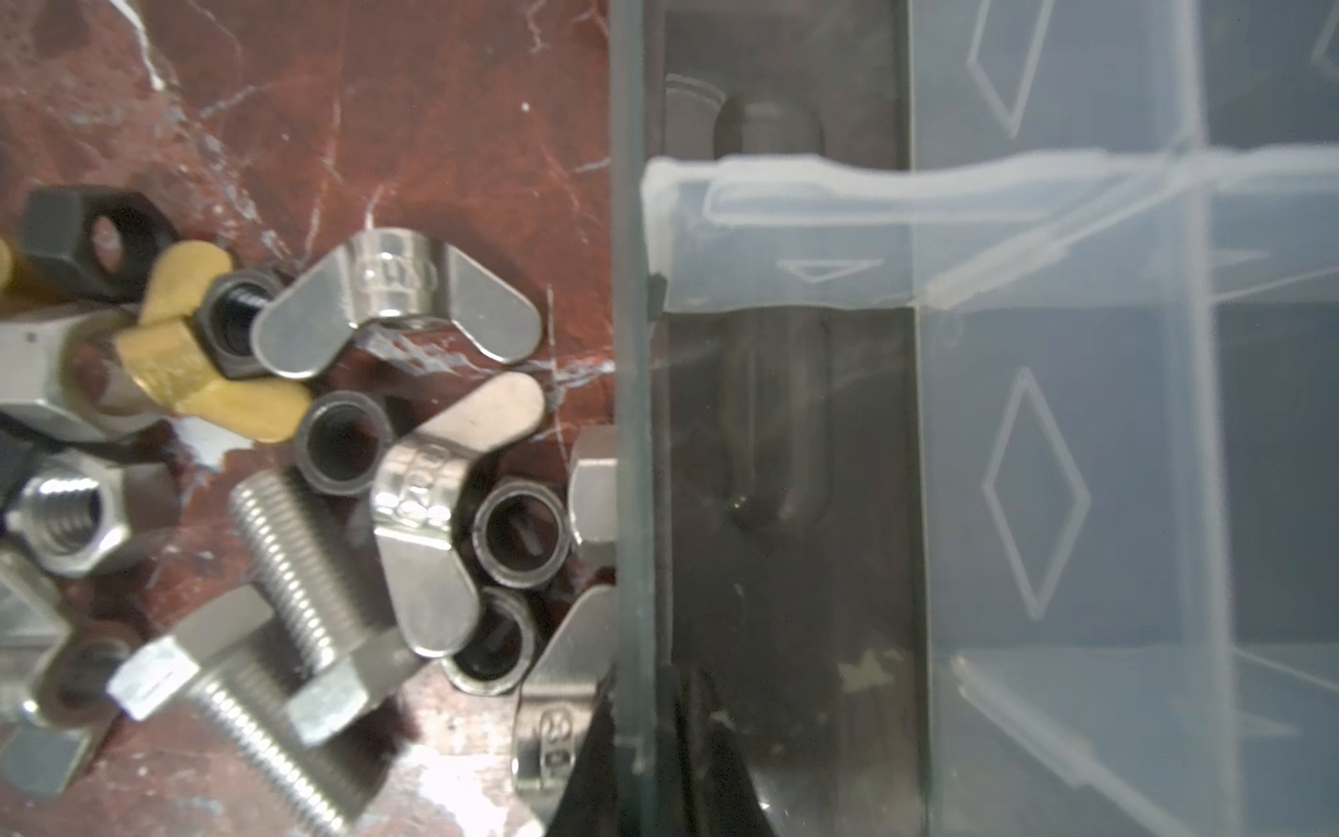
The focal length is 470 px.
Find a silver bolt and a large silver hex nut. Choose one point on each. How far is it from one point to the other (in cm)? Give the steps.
Silver bolt: at (328, 600), depth: about 9.4 cm
Large silver hex nut: at (104, 416), depth: about 9.6 cm
Offset in the image plane: about 5.8 cm
Depth offset = 9.6 - 9.4 = 0.2 cm
Distance = sqrt(offset in the image plane^2 + depth offset^2) = sqrt(5.8^2 + 0.2^2) = 5.8 cm
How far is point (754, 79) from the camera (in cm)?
10.9
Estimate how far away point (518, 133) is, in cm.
11.1
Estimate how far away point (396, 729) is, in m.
0.107
